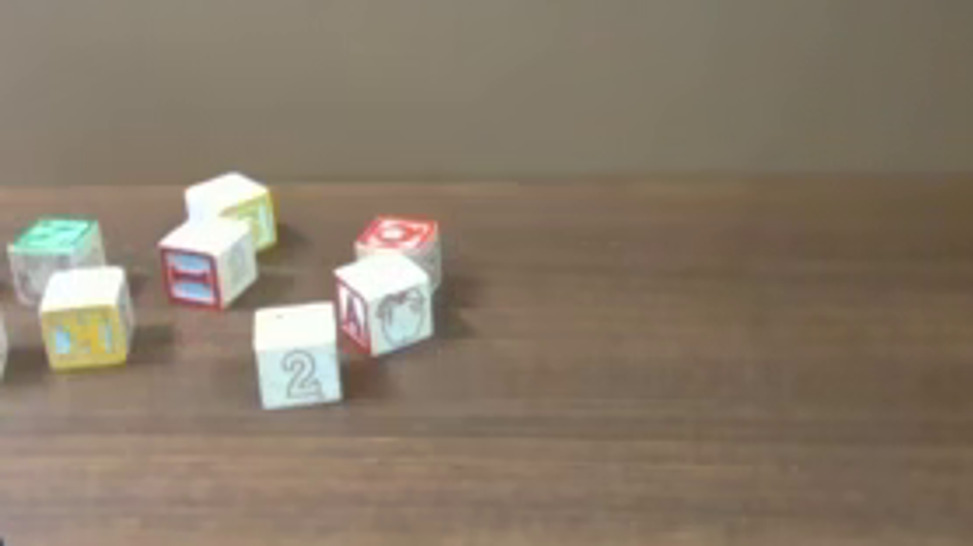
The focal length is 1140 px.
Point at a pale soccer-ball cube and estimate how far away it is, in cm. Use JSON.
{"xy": [299, 337], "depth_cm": 43.2}
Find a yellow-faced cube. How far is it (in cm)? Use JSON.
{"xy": [89, 292], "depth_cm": 46.1}
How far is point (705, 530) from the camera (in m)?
0.375
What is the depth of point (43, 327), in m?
0.456
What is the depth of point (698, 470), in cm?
40.4
